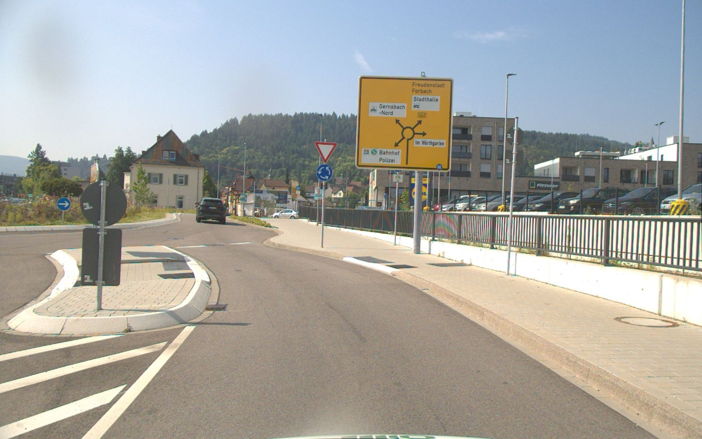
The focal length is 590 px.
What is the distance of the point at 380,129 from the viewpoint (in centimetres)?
1939

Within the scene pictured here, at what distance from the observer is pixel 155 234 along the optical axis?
26.3m

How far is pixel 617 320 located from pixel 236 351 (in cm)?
490

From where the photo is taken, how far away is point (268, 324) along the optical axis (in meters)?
7.79

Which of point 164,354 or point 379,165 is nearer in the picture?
point 164,354

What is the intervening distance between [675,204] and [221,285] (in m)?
17.8

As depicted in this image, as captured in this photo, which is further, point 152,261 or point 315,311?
point 152,261

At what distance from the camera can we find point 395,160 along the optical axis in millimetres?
19344

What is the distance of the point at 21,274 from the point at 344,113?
1045cm

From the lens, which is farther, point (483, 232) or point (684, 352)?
point (483, 232)

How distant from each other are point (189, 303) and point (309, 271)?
18.4 feet

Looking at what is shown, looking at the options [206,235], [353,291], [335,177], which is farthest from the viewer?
[206,235]

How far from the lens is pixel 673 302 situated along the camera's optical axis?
8319 millimetres

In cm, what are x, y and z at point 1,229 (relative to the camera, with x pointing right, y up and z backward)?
(-1469, -53, -2442)

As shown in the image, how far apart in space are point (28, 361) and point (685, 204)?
21879mm

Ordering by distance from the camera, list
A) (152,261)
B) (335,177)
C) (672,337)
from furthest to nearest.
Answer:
(335,177) → (152,261) → (672,337)

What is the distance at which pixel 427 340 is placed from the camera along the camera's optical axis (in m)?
6.95

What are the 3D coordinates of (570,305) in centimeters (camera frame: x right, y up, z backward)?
(322, -128, -890)

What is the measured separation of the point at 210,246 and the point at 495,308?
14.8 m

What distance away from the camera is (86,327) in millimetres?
7247

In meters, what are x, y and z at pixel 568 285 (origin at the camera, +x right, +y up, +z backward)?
(3.97, -1.24, -11.08)

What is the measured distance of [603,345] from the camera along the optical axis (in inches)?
247

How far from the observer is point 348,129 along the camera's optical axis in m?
19.4
